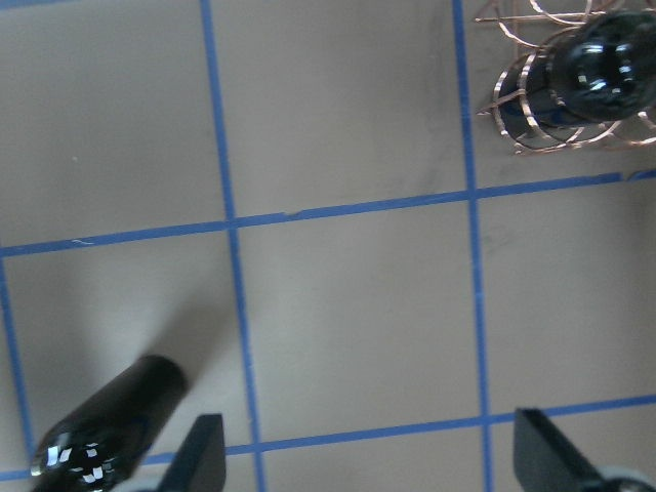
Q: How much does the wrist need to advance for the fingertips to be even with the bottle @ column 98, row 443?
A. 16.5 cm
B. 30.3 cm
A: A
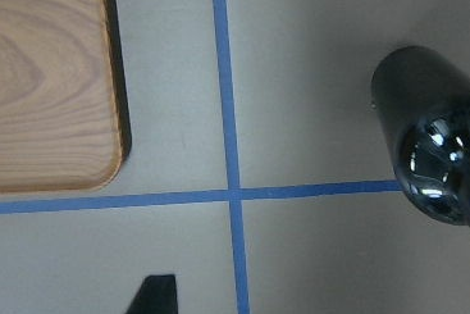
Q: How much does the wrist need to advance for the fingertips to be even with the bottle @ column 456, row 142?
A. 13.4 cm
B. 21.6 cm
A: A
